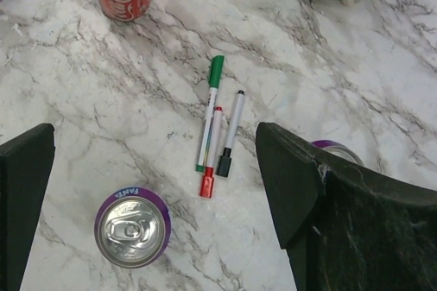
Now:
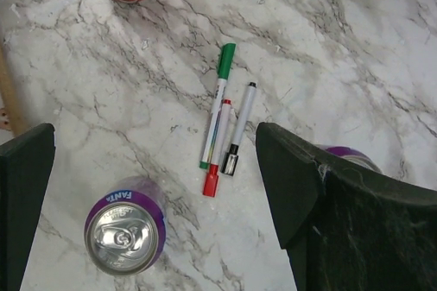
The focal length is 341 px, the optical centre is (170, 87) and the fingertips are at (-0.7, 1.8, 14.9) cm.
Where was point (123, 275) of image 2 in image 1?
[132, 266]
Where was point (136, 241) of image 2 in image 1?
[144, 233]
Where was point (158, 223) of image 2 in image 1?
[165, 216]
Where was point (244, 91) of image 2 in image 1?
[234, 99]
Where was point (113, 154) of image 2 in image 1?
[113, 162]
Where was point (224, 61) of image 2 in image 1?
[215, 72]
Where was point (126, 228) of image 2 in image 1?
[135, 221]
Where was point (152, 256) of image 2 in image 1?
[158, 248]
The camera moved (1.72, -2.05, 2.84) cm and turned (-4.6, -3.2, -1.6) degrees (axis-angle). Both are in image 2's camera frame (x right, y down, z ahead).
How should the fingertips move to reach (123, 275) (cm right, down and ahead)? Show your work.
Same point in image 1: (132, 266)
Lens distortion: small
Without the rotation = (132, 266) rotated by (4.6, 3.2, 1.6) degrees = (148, 231)
Disparity in y = 231 − 275 = -44 px
Pixels from centre = 231 − 87 = 144 px
Depth = (focal length × move down − pixels from centre × move ahead) / disparity = (341 × (-2.05) − 144 × 2.84) / (-44) = (-699.05 − 408.96) / (-44) = -1108.01 / (-44) = 25.2 cm
Right of the camera ≈ -3.6 cm
Down from the camera ≈ 14.0 cm
From the fingertips = (right, down, depth) − fingertips = (-3.6, 14.0, 25.2) − (-0.7, 1.8, 14.9) = (-2.9, 12.2, 10.3) cm
Between the fingers? no
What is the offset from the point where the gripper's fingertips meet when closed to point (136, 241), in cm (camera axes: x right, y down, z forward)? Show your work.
Same point in image 1: (144, 233)
Lens distortion: small
Without the rotation = (144, 233) rotated by (4.6, 3.2, 1.6) degrees = (160, 201)
Disparity in y = 201 − 241 = -40 px
Pixels from centre = 201 − 87 = 114 px
Depth = (focal length × move down − pixels from centre × move ahead) / disparity = (341 × (-2.05) − 114 × 2.84) / (-40) = (-699.05 − 323.76) / (-40) = -1022.81 / (-40) = 25.6 cm
Right of the camera = (x − centre x) × depth / focal length = (136 − 170) × 25.6 / 341 = -2.6 cm
Down from the camera = (y − centre y) × depth / focal length = (241 − 87) × 25.6 / 341 = 11.6 cm
From the fingertips = (right, down, depth) − fingertips = (-2.6, 11.6, 25.6) − (-0.7, 1.8, 14.9) = (-1.9, 9.8, 10.7) cm
Between the fingers? no
